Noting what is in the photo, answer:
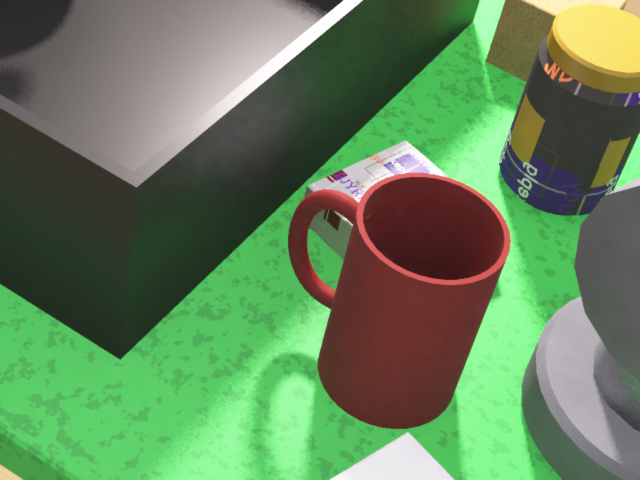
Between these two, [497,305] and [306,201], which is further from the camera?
[497,305]

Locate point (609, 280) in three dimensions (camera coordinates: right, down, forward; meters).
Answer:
(0.130, 0.018, 0.584)

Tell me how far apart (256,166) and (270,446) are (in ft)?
0.491

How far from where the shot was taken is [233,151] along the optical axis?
0.648 meters

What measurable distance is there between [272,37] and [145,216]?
0.297 meters

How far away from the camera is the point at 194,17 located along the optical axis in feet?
2.825

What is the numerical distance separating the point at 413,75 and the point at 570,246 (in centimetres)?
16.6

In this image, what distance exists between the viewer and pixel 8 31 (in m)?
0.818

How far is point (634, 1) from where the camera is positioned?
2381 millimetres

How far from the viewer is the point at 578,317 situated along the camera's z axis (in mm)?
680

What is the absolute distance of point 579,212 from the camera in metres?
0.780

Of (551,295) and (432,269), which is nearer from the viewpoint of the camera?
(432,269)

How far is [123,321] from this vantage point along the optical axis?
634 mm

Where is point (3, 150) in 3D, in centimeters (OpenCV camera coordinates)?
(-14.8, -4.2, 60.9)

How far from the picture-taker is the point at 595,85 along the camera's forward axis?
0.716 metres

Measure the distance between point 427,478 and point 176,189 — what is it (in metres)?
0.177

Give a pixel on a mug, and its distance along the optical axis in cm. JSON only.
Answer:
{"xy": [396, 312], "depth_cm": 59.4}
